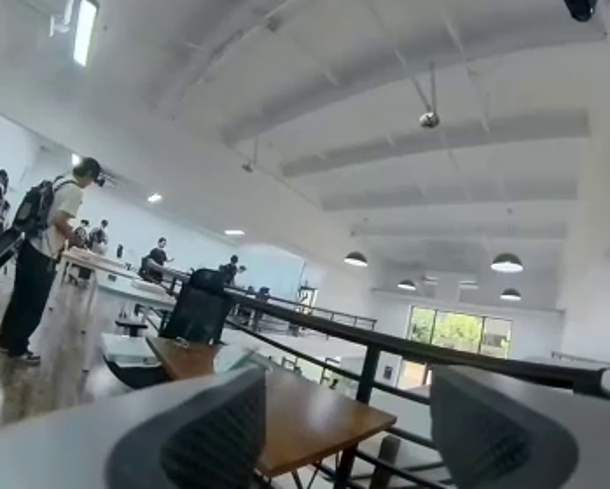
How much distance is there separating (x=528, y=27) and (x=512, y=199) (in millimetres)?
3013

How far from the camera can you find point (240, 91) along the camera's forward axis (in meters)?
3.461

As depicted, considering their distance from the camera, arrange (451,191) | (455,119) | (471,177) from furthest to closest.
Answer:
(451,191) → (471,177) → (455,119)

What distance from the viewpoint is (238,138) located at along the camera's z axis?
4.480 meters

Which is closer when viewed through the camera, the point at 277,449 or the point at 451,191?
the point at 277,449

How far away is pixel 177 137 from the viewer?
4.279 meters

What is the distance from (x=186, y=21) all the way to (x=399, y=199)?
181.96 inches

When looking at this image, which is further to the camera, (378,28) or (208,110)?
(208,110)

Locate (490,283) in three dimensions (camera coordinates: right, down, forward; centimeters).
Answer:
(416.3, 92.3, 499.7)

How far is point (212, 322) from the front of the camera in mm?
1773

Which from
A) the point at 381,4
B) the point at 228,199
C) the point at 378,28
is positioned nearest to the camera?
the point at 381,4

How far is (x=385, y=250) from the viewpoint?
6.299 metres

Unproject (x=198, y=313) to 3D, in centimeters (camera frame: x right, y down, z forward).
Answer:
(-77.4, 49.2, 183.7)

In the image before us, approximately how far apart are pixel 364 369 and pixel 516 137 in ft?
11.136

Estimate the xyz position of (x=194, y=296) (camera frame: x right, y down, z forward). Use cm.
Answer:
(-82.9, 38.3, 192.3)

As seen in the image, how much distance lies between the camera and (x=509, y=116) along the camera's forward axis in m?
2.426

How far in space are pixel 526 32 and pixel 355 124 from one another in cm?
254.7

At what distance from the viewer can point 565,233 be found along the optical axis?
3.657 meters

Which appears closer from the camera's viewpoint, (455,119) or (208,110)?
(455,119)

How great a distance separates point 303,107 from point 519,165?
3.335 m

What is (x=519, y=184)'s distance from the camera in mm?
3441

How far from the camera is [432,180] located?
14.182 feet

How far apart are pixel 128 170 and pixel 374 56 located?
3.956m
